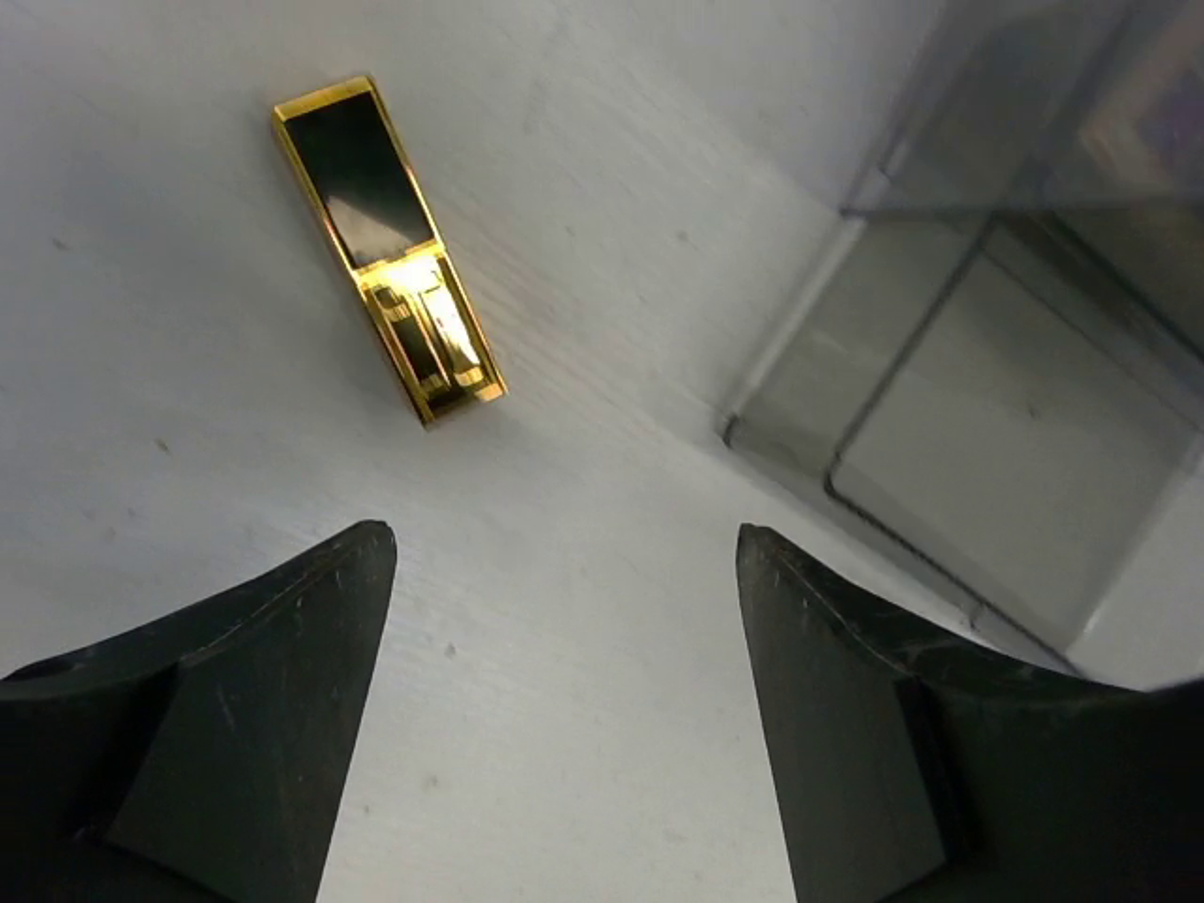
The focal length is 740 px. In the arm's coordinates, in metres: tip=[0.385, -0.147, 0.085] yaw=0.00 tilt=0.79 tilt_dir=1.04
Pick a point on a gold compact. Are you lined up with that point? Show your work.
Gold compact: at (335, 132)
Spot straight below the gripper: (465, 472)
Gap right in the image ~ -0.032 m
Gap up in the image ~ 0.083 m
Image right, in the arm's axes = (cos(yaw), sin(yaw)) = (cos(0.00), sin(0.00)) = (1.000, 0.000)
Image up, in the arm's axes = (-sin(yaw), cos(yaw)) = (0.000, 1.000)
Move = gap right * image right + gap up * image up = -0.032 * (1.000, 0.000) + 0.083 * (0.000, 1.000) = (-0.032, 0.083) m
New position = tip + move = (0.385, -0.147) + (-0.032, 0.083) = (0.353, -0.064) m
Distance to move = sqrt((-0.032)**2 + 0.083**2) = 0.089 m
Lined up (within 0.02 m)? 0.089 >= 0.02, so no
